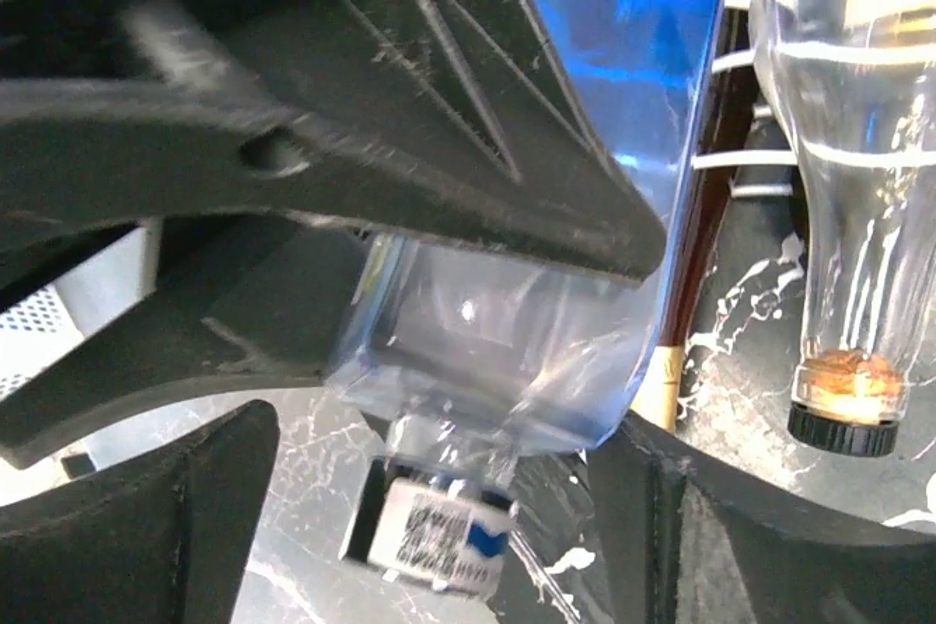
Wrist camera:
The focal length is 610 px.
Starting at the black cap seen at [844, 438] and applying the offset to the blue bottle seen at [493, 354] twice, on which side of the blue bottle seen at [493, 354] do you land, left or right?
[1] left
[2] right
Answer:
1
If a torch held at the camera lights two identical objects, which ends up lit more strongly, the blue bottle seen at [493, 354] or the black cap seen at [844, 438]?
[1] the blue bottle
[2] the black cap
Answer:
1
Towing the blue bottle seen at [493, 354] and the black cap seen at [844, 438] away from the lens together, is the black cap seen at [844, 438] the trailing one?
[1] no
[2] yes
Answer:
1
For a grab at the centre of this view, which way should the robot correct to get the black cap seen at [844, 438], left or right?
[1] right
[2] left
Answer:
1
